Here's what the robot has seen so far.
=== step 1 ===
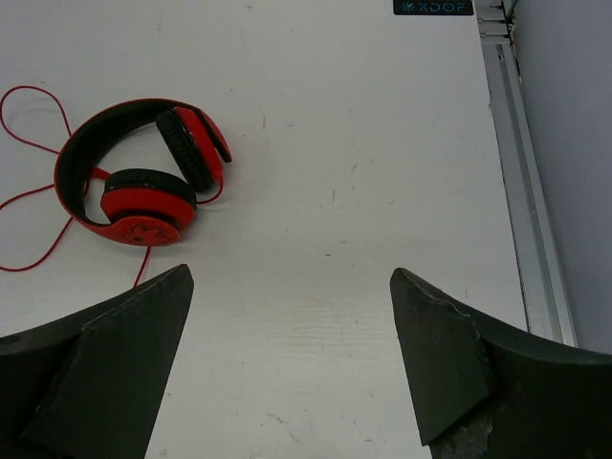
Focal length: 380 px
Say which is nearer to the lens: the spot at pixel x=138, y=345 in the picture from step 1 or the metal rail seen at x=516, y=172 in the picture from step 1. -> the spot at pixel x=138, y=345 in the picture from step 1
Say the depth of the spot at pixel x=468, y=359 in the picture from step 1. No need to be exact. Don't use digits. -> eight centimetres
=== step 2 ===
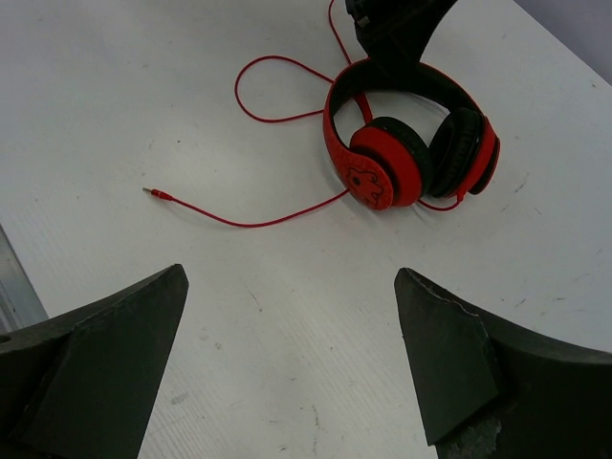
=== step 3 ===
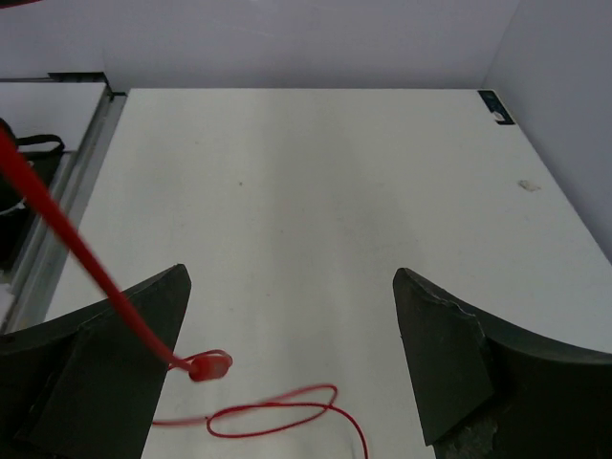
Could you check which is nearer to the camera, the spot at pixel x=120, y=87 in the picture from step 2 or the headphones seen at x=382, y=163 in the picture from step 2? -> the headphones seen at x=382, y=163 in the picture from step 2
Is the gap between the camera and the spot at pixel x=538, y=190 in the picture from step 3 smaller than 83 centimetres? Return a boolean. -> true
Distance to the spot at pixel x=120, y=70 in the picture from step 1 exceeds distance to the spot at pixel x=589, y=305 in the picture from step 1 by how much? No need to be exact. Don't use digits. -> fifteen centimetres
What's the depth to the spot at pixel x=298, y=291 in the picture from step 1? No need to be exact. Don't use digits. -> thirty-eight centimetres
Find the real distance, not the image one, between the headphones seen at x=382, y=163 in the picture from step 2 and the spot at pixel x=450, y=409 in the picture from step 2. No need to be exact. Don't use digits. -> twenty-six centimetres
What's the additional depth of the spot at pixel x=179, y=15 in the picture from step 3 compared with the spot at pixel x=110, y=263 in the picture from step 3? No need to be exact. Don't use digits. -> sixteen centimetres
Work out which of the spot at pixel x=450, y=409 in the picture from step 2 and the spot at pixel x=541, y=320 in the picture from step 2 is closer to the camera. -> the spot at pixel x=450, y=409 in the picture from step 2
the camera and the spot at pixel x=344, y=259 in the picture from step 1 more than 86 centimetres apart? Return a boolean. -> false
